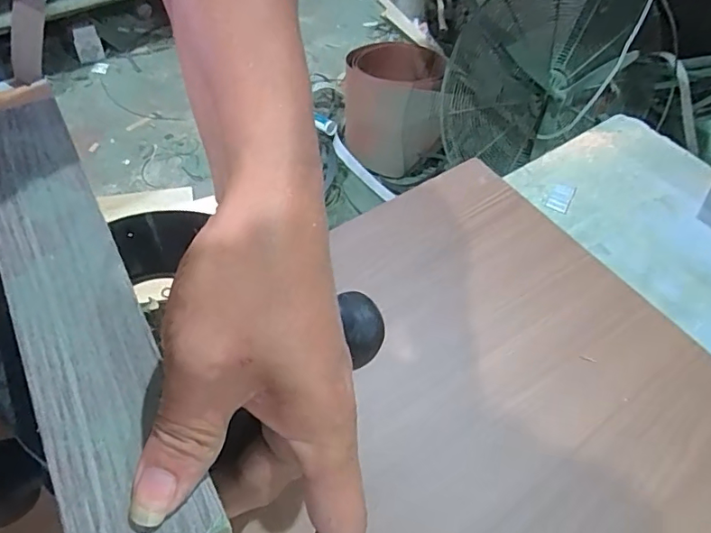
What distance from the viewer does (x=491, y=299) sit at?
625 mm

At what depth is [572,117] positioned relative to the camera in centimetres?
168.9

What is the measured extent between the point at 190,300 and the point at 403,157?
166.3 cm

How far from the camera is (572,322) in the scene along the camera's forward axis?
2.026ft

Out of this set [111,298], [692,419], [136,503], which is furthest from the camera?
[692,419]

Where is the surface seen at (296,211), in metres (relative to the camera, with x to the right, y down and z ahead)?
(-0.022, -0.019, 0.187)

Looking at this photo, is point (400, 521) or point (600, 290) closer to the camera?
point (400, 521)

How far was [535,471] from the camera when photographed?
1.701 feet

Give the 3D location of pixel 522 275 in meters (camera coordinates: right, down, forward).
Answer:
(0.191, 0.011, 0.650)

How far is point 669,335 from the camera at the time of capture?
0.622 meters

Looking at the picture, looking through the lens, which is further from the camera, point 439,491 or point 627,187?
point 627,187

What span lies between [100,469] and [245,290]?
3.65 inches

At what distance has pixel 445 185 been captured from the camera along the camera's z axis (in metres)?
0.719

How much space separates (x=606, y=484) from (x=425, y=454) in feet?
0.540

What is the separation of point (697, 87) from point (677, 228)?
1767 millimetres

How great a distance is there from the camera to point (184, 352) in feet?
0.565

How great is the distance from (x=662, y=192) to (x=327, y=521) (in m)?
0.825

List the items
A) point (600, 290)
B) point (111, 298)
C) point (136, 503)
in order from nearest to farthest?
1. point (136, 503)
2. point (111, 298)
3. point (600, 290)

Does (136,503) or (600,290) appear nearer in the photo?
(136,503)

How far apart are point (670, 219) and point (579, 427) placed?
0.430 meters

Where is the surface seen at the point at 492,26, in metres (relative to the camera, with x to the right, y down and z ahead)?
(0.400, -0.724, 1.657)

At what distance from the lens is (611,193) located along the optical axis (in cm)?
83.8

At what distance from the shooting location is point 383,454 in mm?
507
